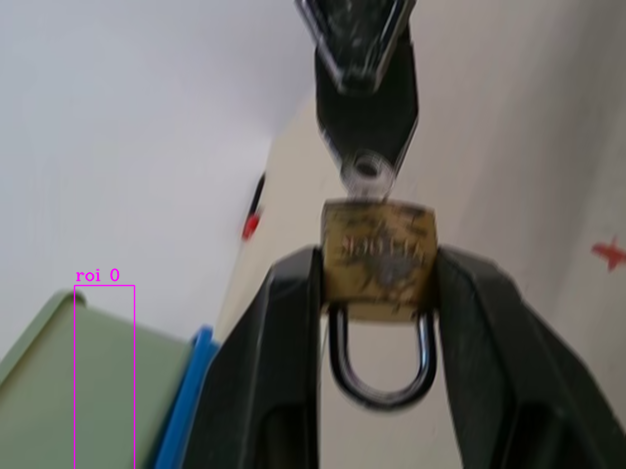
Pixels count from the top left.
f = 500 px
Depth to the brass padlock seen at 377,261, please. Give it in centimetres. 9.2 centimeters
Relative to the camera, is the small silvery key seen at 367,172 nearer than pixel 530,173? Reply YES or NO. YES
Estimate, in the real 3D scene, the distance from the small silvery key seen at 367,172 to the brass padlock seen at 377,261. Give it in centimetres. 2.4 centimeters
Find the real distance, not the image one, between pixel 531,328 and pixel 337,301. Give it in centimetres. 3.5 centimeters
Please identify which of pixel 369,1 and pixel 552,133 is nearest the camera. Pixel 369,1
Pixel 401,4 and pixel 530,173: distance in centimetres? 15.7 centimeters
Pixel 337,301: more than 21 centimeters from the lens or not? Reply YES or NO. NO
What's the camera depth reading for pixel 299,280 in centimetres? 8.2 centimeters
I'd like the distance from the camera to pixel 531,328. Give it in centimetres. 6.8 centimeters
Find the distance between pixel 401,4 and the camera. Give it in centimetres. 8.1 centimeters
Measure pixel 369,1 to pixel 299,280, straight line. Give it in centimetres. 4.7 centimeters
